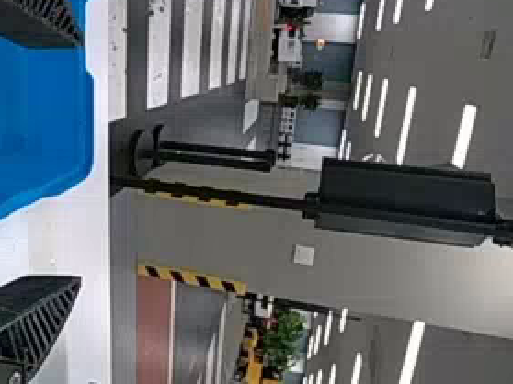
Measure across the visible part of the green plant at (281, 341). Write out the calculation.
Actual size ≈ 84.8 cm
Edge pixels: (263, 338), (296, 344)
Size in the image = √((296 − 263)² + (344 − 338)²) = 34 px
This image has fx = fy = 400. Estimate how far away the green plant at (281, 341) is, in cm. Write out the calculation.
Distance = focal length × actual size ÷ size in the image = 400 × 84.8 ÷ 34 = 997.6 cm
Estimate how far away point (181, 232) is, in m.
2.73
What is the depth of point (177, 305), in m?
4.00
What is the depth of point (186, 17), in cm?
326.8
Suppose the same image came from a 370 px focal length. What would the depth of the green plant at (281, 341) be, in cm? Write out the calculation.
Distance = focal length × actual size ÷ size in the image = 370 × 84.8 ÷ 34 = 922.8 cm
